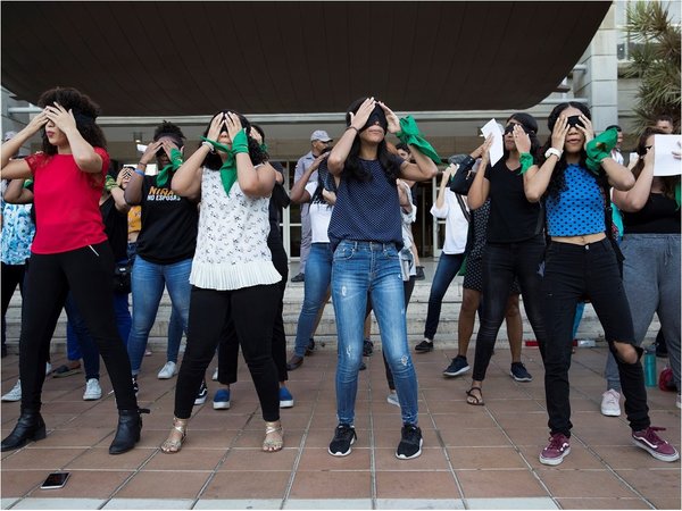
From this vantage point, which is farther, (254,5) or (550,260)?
(254,5)

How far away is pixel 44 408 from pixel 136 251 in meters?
1.39

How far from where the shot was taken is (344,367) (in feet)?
11.6

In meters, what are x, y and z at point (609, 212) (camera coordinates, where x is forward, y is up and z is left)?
(3.52, 0.25, -1.60)

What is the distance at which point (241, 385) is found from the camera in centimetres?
522

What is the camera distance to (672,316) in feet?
13.7

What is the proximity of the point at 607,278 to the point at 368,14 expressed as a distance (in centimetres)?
794

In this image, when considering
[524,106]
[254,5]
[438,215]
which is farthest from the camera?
[524,106]

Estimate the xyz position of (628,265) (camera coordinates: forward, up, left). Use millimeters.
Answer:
(4234, -69, -2060)

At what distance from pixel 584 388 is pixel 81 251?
4.02 m

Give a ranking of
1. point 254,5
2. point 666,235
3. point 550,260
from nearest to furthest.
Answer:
point 550,260, point 666,235, point 254,5

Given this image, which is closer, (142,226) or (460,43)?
(142,226)

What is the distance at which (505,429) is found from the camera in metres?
3.90

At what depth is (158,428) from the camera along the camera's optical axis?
4.00 metres

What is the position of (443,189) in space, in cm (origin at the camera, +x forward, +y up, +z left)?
(657, 74, -115)

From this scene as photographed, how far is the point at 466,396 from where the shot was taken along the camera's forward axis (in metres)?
4.69

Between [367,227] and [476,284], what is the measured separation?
1.94 m

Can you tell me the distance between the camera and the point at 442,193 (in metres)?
6.66

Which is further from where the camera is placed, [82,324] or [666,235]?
[82,324]

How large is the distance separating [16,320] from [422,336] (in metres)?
4.92

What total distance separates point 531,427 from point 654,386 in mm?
1704

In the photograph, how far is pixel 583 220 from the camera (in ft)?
11.2

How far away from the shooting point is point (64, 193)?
359cm
